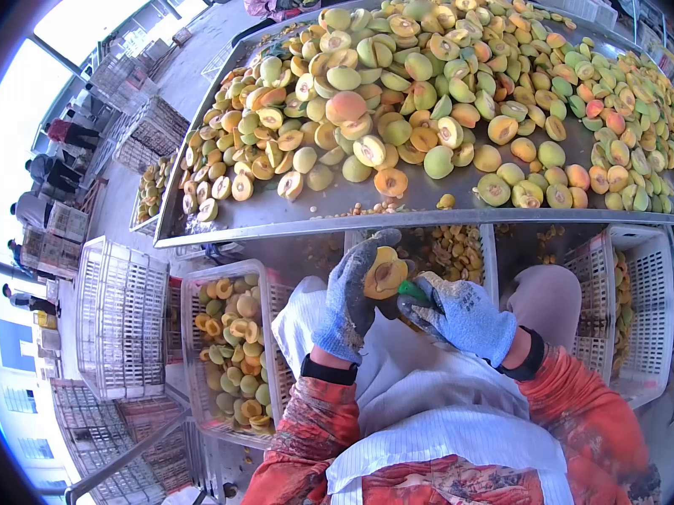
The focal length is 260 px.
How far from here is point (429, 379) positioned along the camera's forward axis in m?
0.357

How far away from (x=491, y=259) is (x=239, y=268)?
63.9cm

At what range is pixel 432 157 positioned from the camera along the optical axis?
43.0 centimetres

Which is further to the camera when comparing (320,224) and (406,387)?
(320,224)

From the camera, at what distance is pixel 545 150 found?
14.48 inches

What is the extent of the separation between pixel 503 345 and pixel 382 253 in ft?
0.555

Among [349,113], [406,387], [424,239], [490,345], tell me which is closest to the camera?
[490,345]

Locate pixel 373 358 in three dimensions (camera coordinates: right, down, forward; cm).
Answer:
(6.4, 19.2, 43.9)

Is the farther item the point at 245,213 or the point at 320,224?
the point at 245,213

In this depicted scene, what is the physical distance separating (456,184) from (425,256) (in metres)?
0.259

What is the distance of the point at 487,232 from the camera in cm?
52.7

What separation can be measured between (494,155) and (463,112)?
108 millimetres

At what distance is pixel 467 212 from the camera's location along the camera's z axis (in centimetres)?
38.2

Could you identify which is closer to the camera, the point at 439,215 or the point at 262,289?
the point at 439,215

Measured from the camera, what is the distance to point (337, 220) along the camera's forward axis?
17.62 inches

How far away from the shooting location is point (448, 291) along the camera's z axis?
0.246m

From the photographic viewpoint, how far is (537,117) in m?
0.384

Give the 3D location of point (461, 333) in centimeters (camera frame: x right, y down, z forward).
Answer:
(12.6, 8.3, 23.2)

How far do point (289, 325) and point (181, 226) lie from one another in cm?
50.8

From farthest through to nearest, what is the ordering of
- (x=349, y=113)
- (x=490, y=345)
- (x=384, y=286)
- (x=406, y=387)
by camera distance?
1. (x=349, y=113)
2. (x=406, y=387)
3. (x=384, y=286)
4. (x=490, y=345)

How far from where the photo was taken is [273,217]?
56.7 centimetres

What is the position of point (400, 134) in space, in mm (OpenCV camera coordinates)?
(117, -227, 450)

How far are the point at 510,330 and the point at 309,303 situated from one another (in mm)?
329
